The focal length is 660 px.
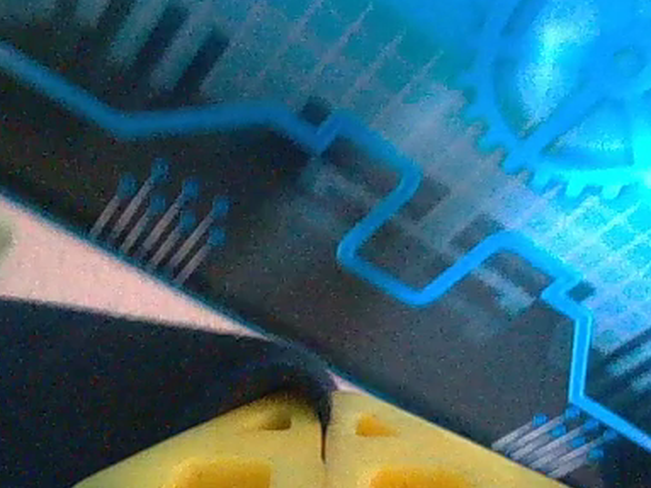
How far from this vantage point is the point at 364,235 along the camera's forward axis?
0.708 metres

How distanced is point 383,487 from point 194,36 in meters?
0.551

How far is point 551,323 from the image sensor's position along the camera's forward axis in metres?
0.777

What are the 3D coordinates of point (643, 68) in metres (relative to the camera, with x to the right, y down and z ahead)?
(0.273, -0.151, 0.559)

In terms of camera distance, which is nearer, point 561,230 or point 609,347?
point 561,230

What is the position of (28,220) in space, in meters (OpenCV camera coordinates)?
(-0.312, -0.025, 0.686)

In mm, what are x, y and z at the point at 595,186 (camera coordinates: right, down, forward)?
(263, -57, 644)

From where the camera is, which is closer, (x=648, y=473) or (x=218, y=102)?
(x=218, y=102)

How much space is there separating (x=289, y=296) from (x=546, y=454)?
45.2cm

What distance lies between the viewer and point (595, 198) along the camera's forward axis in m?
0.654

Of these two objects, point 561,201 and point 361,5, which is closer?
point 361,5

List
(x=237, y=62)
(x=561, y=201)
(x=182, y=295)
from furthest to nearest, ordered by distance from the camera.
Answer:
(x=182, y=295), (x=561, y=201), (x=237, y=62)

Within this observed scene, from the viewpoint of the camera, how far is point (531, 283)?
2.418ft

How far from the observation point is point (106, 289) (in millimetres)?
699

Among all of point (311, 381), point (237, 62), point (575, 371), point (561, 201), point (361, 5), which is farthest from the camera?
point (575, 371)

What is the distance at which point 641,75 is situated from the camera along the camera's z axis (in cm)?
56.4

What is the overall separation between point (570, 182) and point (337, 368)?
0.379 meters

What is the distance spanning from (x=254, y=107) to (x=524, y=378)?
0.490 meters

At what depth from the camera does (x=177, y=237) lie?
729 millimetres

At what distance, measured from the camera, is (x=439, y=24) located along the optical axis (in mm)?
546

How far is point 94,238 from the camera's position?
2.427 ft

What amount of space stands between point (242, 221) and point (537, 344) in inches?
14.99

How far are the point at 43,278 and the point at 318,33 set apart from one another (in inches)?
14.38
